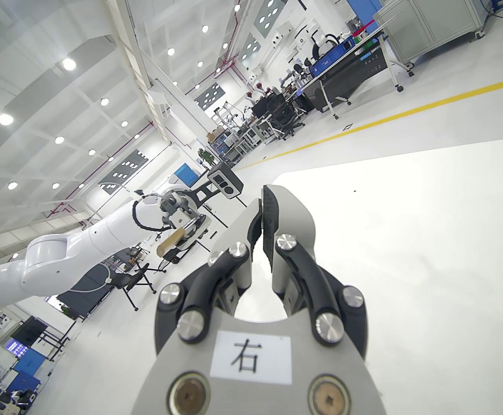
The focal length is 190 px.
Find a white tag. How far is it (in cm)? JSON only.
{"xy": [241, 356], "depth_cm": 5.6}
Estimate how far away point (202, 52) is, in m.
5.359
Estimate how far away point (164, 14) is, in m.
3.404
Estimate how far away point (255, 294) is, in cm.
37.3
